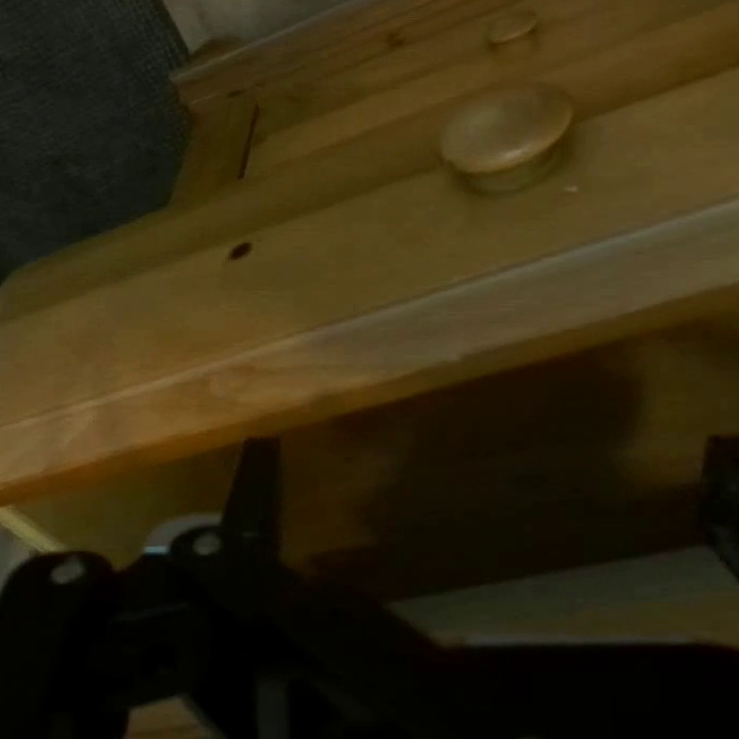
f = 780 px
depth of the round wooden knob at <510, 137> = 251 mm
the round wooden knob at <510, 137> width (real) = 43 mm
